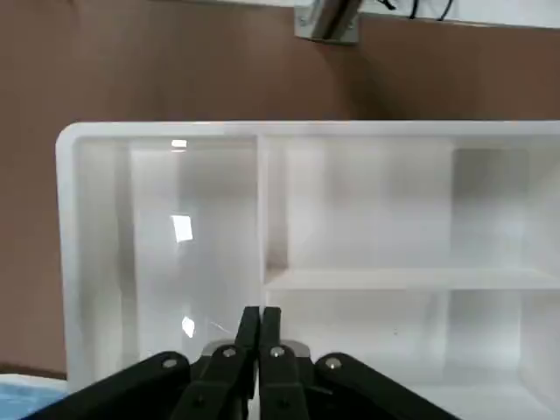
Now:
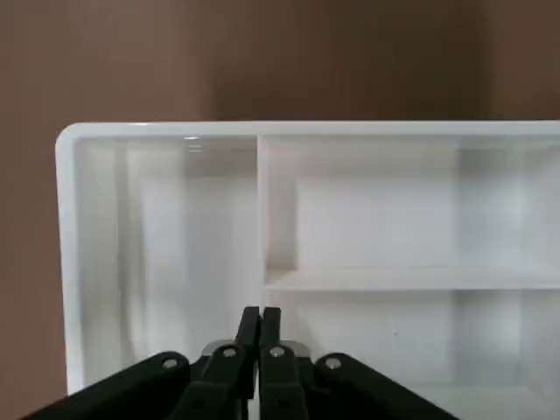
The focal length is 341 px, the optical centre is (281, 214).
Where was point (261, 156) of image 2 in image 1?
moved
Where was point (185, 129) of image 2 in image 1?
moved
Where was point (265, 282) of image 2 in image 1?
moved
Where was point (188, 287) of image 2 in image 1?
out of view
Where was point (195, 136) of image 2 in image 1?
moved
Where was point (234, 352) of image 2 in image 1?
on the gripper
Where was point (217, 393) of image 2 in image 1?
on the gripper
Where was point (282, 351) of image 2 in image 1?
on the gripper
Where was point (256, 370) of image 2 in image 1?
on the gripper
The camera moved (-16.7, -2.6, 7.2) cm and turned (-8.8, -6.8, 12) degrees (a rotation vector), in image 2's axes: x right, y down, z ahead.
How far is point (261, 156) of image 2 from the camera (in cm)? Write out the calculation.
Same point in image 1: it moved, so can't triangulate
Depth by eye ≈ 16.3 cm
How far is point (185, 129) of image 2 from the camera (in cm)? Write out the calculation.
Same point in image 1: it moved, so can't triangulate
Depth by eye ≈ 13.9 cm
